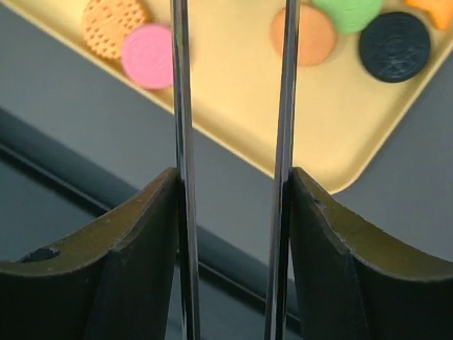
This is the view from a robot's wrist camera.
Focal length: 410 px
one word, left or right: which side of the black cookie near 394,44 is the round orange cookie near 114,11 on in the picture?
left
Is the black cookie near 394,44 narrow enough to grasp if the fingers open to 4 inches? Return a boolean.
True
